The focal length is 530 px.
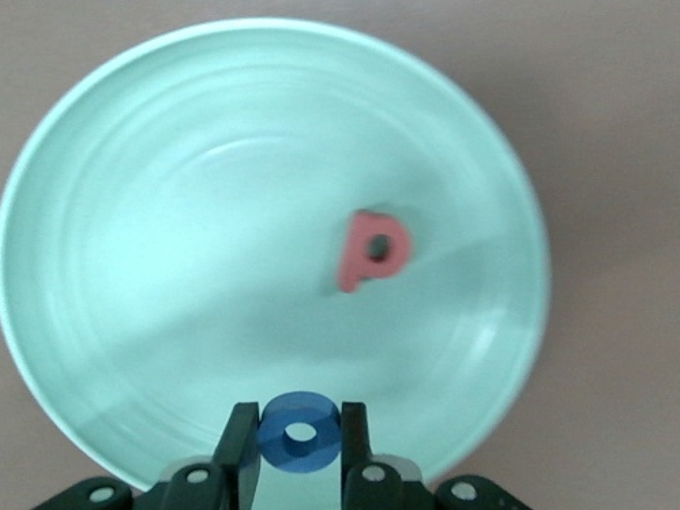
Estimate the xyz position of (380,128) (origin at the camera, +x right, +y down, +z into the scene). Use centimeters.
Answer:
(1.5, -4.5, 18.6)

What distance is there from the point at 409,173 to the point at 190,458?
0.143 metres

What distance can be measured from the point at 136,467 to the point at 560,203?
0.654 ft

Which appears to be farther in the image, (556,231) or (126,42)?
(556,231)

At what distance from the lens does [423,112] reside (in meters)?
0.180

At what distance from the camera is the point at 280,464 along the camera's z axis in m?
0.154

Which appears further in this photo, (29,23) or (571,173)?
(571,173)

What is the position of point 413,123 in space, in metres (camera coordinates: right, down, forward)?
(0.026, -0.046, 0.183)

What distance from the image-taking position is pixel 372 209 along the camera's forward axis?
199 millimetres

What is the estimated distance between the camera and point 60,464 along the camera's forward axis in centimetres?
23.8

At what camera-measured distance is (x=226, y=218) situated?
0.198 meters

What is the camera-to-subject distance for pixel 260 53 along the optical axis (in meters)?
0.169

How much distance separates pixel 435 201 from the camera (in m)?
0.197

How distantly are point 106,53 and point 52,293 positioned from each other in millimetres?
90

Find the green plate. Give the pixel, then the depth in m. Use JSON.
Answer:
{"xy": [111, 214], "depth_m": 0.195}

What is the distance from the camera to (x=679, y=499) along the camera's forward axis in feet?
0.853

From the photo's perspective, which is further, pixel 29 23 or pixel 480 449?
pixel 480 449

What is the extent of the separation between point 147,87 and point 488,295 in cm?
14.4
